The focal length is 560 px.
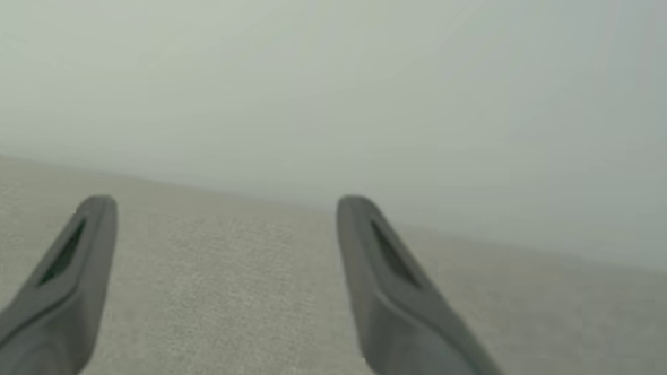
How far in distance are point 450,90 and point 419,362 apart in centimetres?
54.1

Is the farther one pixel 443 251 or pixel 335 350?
pixel 443 251

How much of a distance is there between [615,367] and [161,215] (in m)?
0.330

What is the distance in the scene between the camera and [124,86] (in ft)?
2.206

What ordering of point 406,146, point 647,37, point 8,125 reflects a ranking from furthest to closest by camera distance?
point 8,125 > point 406,146 > point 647,37

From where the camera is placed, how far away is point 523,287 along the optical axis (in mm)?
408

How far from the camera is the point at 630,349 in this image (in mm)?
361

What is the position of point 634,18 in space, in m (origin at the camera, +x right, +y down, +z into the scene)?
(0.260, -0.149, 0.537)

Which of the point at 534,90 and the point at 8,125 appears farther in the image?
the point at 8,125

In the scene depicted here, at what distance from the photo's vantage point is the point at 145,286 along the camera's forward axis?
1.172 feet

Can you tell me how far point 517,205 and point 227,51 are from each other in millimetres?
357

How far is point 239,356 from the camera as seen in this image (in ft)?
1.026

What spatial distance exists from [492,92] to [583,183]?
0.431ft

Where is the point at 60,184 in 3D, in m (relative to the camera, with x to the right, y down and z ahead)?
(-0.264, -0.003, 0.499)

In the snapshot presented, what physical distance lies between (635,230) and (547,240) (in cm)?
8.0

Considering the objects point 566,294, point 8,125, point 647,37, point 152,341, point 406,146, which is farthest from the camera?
point 8,125

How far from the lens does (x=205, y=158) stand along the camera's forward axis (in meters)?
0.692

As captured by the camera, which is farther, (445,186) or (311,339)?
(445,186)

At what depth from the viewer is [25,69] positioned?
27.29 inches

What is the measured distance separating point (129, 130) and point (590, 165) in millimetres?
530

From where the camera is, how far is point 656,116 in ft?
1.869

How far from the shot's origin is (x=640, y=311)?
0.401m

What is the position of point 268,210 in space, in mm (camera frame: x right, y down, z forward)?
(-57, 20, 478)
